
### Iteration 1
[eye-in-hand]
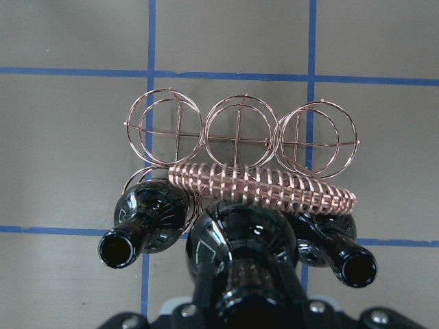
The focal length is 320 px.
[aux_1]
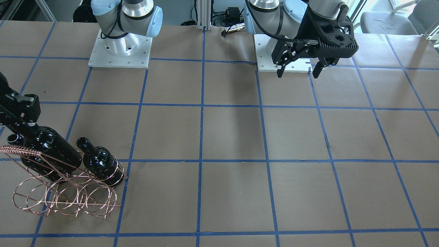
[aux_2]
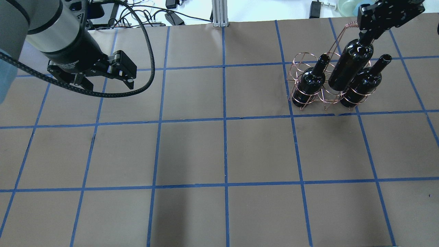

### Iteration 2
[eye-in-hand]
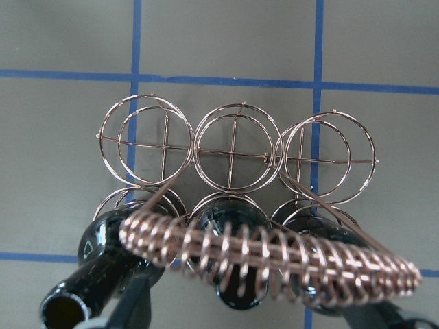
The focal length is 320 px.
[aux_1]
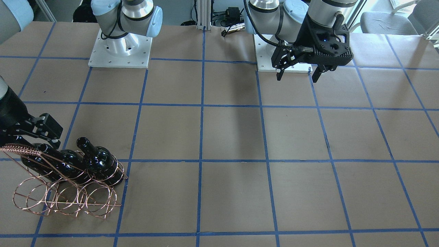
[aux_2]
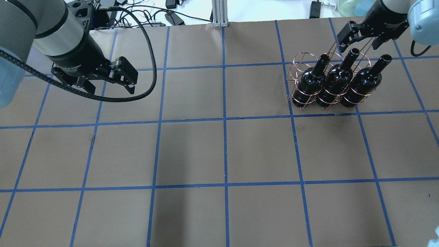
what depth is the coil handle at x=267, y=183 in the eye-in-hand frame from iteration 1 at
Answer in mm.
157 millimetres
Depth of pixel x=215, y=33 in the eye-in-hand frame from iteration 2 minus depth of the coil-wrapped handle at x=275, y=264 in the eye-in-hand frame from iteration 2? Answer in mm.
317 millimetres
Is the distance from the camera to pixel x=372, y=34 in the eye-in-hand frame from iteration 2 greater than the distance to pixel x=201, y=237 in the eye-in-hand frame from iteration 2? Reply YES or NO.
YES
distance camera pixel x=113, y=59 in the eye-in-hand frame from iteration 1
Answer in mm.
469 millimetres
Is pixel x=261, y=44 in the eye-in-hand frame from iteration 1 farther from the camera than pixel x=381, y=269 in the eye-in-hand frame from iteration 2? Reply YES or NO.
YES
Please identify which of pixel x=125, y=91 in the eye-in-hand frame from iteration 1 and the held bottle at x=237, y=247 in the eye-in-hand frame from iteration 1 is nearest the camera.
the held bottle at x=237, y=247 in the eye-in-hand frame from iteration 1
